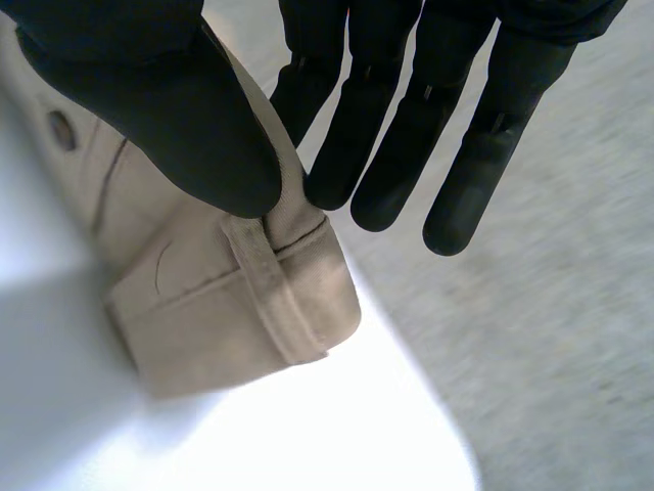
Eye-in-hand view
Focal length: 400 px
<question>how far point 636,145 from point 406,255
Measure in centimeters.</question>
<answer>It comes to 31.0 cm.</answer>
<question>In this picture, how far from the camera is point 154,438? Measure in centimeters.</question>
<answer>Estimated at 19.7 cm.</answer>
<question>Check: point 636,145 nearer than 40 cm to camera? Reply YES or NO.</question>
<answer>NO</answer>
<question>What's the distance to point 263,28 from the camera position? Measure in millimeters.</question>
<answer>About 604 mm.</answer>
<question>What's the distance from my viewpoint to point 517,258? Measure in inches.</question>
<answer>Its depth is about 21.3 in.</answer>
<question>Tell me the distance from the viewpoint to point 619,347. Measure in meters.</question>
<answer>Depth: 0.519 m.</answer>
